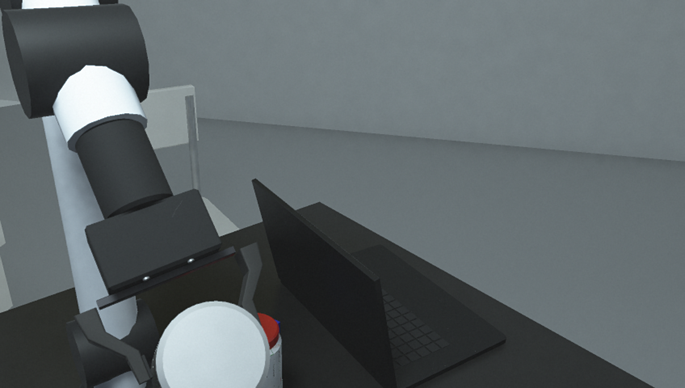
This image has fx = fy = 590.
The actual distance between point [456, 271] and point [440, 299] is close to 156.0 centimeters.
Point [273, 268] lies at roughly 108.0 centimeters from the camera.
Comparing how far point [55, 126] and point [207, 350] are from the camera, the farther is point [55, 126].
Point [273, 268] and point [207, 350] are 69.8 centimeters apart.
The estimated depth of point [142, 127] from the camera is 46.7 centimeters.
